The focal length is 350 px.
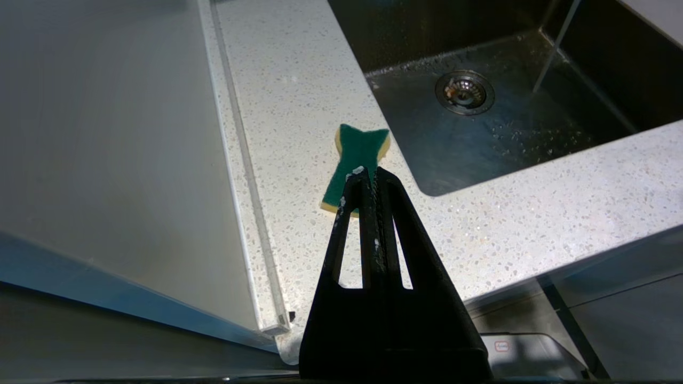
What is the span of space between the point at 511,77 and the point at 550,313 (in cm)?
83.4

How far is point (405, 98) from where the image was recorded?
2.299ft

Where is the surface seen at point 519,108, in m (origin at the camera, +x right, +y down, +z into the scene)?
(0.350, -0.171, 0.677)

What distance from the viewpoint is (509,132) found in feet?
2.14

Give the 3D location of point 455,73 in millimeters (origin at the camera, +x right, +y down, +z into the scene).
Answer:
(239, -254, 725)

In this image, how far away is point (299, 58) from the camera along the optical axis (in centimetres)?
44.2

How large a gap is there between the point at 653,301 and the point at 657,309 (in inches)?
0.62

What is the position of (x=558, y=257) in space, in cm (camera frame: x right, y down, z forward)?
(19.5, 5.6, 30.8)

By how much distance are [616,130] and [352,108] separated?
0.55 meters

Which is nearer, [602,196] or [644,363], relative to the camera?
[602,196]

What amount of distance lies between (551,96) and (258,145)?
24.01 inches

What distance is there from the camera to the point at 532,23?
2.412 feet

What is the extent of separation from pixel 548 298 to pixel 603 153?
97.9 cm

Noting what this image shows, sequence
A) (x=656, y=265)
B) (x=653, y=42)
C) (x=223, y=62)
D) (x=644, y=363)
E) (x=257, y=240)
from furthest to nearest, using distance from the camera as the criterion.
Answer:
(x=644, y=363), (x=656, y=265), (x=653, y=42), (x=223, y=62), (x=257, y=240)

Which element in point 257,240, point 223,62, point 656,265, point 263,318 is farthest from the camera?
point 656,265

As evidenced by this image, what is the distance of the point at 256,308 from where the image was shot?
9.81 inches

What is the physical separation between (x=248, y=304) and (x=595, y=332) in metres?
1.11

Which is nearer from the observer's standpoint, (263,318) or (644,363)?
(263,318)

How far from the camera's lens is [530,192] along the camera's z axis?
0.34 m

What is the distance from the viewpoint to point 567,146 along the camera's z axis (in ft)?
2.07

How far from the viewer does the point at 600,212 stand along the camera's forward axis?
1.082ft

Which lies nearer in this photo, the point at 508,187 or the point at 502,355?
the point at 508,187

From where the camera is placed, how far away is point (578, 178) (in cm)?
34.7
